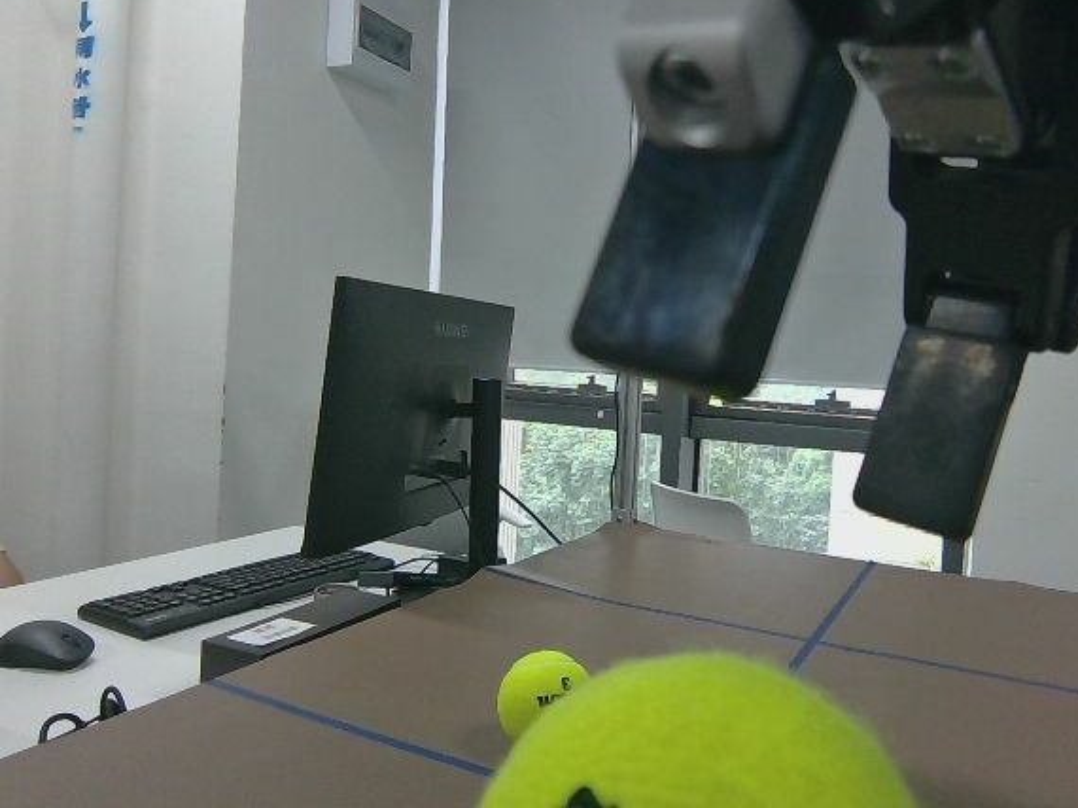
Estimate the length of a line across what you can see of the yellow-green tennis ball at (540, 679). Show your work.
Physical size: about 6.1 cm
Edges: (498, 714), (568, 656)
Size in pixels = sqrt((568 - 498)^2 + (714 - 656)^2) = 91 px
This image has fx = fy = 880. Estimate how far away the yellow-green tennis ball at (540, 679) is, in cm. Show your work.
Depth = focal length * physical size / size in pixels = 880 * 6.1 / 91 = 59.0 cm
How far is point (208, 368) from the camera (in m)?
2.210
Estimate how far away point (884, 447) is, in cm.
16.9
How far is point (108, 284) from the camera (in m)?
2.254
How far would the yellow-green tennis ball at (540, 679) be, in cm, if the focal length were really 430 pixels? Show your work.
Depth = focal length * physical size / size in pixels = 430 * 6.1 / 91 = 28.8 cm
